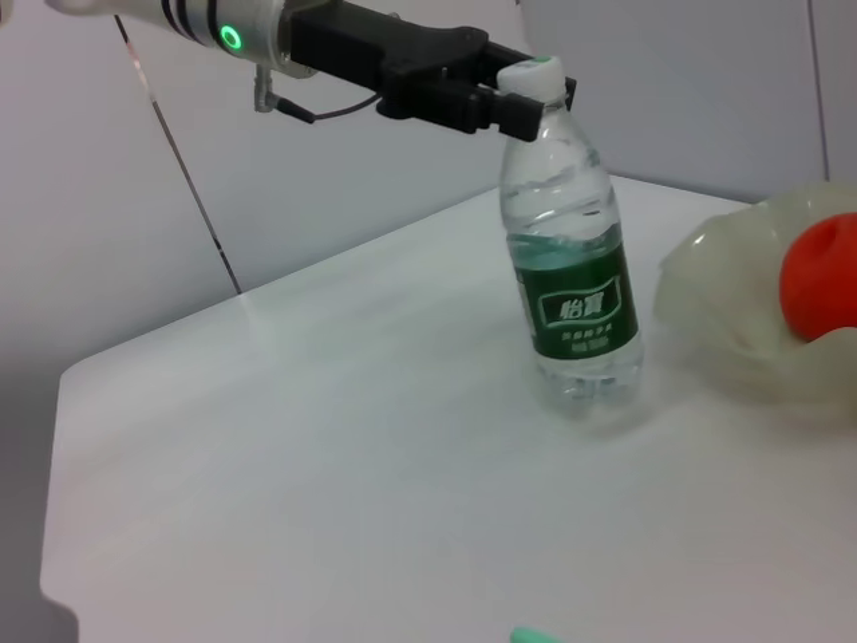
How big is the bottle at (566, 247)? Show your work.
Actual size ≈ 19.4 cm
Endpoints: (529, 61), (598, 406)
Size in the image = √((598 - 529)² + (406 - 61)²) = 352 px
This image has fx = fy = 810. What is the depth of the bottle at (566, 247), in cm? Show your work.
Depth = focal length × actual size / size in the image = 810 × 19.4 / 352 = 44.6 cm
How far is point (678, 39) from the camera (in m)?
0.693
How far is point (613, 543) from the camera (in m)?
0.377
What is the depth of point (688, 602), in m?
0.335
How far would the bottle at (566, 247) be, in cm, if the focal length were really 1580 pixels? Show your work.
Depth = focal length × actual size / size in the image = 1580 × 19.4 / 352 = 87.1 cm
